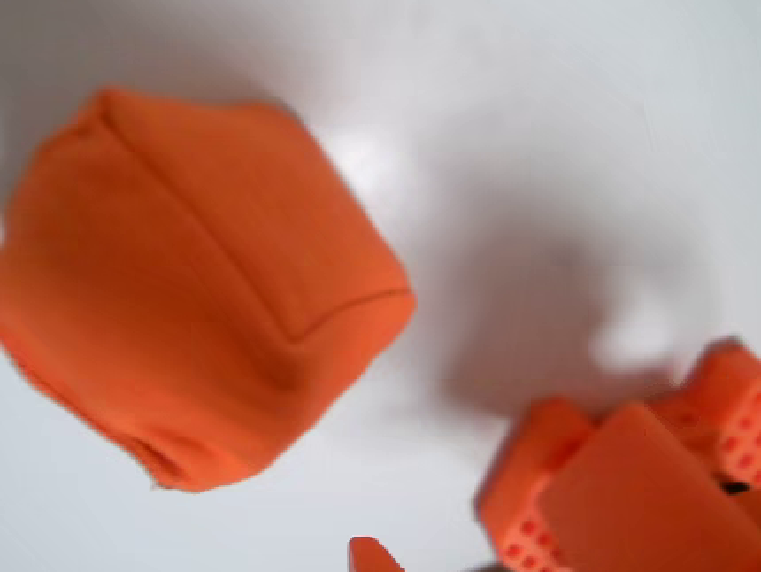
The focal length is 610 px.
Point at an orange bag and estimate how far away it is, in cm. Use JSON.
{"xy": [192, 282], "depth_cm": 9.7}
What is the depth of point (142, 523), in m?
0.194
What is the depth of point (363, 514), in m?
0.198
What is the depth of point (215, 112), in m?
0.122
